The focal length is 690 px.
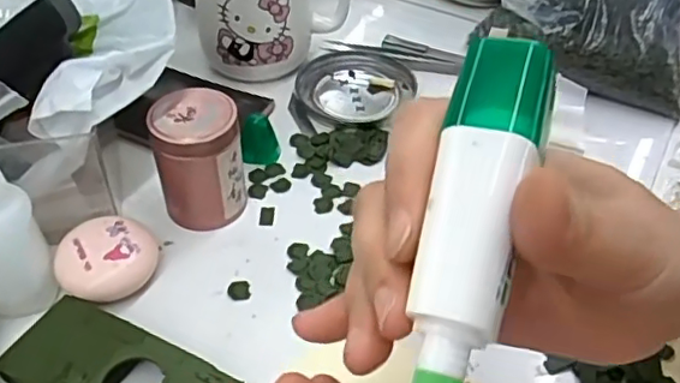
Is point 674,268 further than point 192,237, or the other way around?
point 192,237

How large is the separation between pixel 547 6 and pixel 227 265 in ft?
0.895

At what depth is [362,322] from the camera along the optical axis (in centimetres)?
18.1

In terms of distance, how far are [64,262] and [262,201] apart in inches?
4.36

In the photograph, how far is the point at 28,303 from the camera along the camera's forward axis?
330mm

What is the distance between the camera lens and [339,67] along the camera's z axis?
48.5 cm

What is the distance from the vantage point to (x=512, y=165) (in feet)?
0.540

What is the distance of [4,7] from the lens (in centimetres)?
36.0

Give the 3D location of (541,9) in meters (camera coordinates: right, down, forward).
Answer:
(0.134, -0.122, 0.460)

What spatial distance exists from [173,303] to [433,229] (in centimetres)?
20.9

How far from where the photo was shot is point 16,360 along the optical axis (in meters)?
0.307

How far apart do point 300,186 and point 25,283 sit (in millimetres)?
155

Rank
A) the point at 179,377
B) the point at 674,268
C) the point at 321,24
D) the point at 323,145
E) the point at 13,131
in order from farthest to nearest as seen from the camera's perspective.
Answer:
the point at 321,24
the point at 323,145
the point at 13,131
the point at 179,377
the point at 674,268

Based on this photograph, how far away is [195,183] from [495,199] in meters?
0.228

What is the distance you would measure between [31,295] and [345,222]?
0.161 meters

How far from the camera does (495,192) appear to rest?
16.4 cm

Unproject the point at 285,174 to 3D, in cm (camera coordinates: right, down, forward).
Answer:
(-3.2, -1.0, 41.0)

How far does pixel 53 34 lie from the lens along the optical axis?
1.065 ft

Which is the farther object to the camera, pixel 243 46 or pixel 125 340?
pixel 243 46

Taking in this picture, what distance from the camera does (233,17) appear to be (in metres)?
0.433

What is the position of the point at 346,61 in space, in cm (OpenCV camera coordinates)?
(0.5, -9.2, 48.7)

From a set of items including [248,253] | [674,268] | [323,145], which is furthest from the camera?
[323,145]
